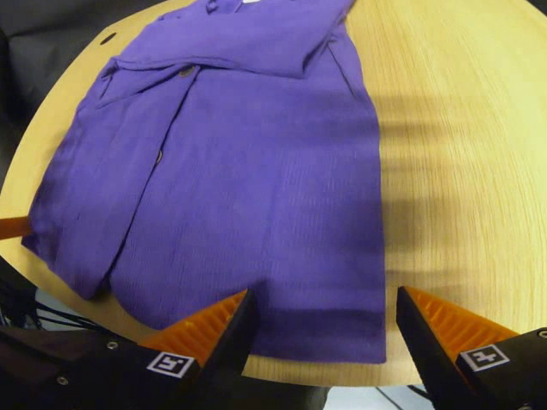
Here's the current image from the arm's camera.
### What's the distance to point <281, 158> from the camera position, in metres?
0.21 metres

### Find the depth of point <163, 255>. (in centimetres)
21 centimetres

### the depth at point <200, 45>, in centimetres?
28 centimetres

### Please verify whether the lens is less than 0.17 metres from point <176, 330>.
Yes

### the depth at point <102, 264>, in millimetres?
218 millimetres

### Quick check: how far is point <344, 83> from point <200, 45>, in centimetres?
20 centimetres

